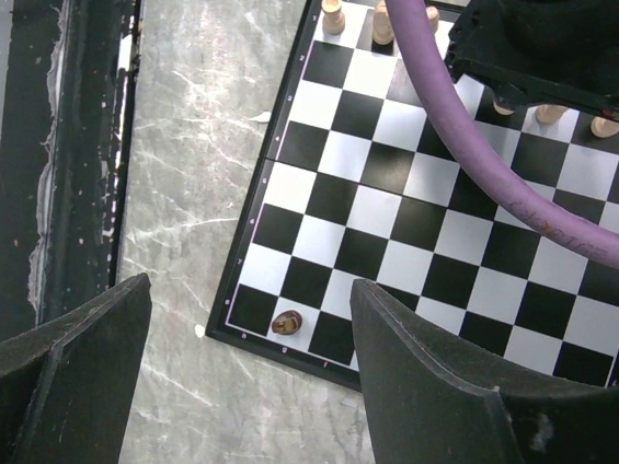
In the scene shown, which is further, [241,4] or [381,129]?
[241,4]

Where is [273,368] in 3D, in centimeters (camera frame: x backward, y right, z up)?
(-36.4, -2.8, -10.5)

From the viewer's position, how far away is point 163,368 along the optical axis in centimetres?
37.4

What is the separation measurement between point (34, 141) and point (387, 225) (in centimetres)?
30.7

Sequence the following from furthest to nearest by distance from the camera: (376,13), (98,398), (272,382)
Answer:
1. (272,382)
2. (376,13)
3. (98,398)

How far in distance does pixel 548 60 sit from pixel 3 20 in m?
0.44

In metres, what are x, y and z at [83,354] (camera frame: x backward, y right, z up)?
(-0.093, -0.046, -0.025)

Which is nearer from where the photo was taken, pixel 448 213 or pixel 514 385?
pixel 514 385

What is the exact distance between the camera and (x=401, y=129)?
34.6cm

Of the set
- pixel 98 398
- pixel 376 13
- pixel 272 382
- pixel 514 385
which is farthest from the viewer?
pixel 272 382

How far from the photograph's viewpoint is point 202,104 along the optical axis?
382mm

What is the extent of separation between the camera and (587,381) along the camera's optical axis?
1.068ft

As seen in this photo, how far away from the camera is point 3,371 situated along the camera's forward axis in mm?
71

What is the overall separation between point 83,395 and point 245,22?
1.158 ft

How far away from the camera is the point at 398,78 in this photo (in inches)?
13.73

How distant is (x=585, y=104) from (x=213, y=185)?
0.842 ft

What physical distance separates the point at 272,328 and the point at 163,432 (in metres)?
0.14

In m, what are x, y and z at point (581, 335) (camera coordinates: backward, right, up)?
(-0.327, 0.177, -0.068)

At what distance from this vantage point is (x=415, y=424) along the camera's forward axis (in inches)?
3.33

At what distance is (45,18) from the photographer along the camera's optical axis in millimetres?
397

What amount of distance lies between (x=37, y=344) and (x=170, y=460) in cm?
33.1

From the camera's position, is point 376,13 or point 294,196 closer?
point 376,13

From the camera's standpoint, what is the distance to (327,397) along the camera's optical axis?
0.36 meters
